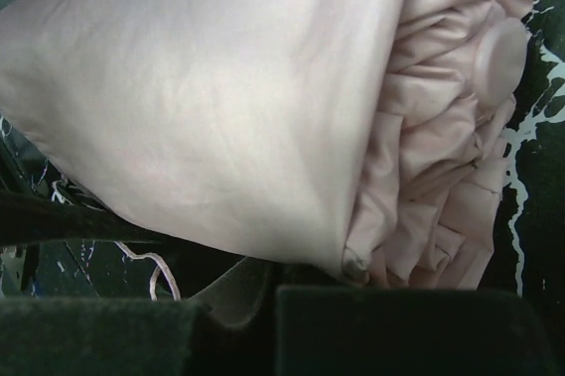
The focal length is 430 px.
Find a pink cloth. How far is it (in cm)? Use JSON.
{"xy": [260, 80], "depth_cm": 6.9}
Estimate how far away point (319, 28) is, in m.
0.06
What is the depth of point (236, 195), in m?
0.08
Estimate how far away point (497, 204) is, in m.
0.11
